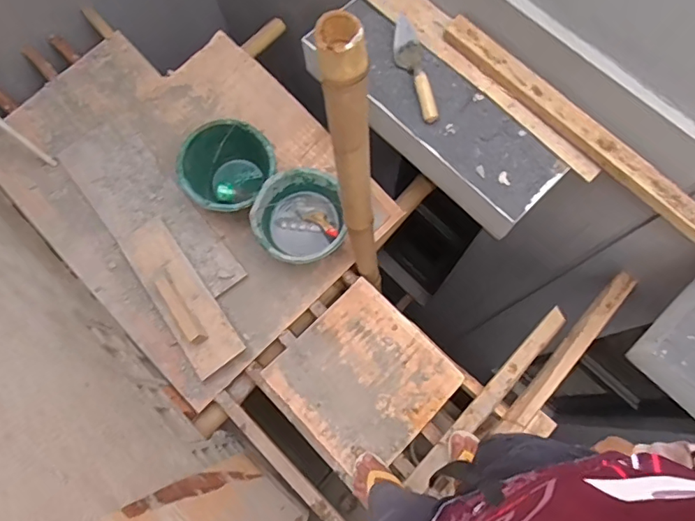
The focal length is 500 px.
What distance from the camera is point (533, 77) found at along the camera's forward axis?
3.736 feet

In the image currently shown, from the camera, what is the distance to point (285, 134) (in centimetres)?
159.6

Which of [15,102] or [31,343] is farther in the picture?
[15,102]

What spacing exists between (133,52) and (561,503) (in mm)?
1865

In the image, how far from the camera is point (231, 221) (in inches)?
61.32

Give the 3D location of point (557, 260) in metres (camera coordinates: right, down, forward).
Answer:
(0.750, 0.001, 1.776)

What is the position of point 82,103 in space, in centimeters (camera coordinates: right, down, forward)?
(-88.6, -52.5, 167.4)

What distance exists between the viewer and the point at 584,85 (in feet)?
3.67

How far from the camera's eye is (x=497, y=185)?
1142 millimetres

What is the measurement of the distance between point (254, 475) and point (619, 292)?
1.14 metres

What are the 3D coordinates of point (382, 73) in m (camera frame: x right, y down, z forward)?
(0.085, -0.454, 1.213)

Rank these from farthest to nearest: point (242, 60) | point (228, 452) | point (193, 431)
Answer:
point (242, 60), point (228, 452), point (193, 431)

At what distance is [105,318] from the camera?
140.2cm

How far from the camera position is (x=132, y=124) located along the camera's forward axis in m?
1.63

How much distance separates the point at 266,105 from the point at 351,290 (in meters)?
0.67

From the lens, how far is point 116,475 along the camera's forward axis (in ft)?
2.34

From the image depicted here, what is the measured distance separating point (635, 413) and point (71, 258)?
7.749 feet

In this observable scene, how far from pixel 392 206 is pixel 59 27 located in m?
1.33

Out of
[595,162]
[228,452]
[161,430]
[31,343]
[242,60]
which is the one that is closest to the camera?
[31,343]

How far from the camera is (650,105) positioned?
1.02 meters

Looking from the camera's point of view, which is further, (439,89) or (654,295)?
(654,295)

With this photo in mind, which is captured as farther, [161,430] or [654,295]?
[654,295]

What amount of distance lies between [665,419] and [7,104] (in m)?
2.79
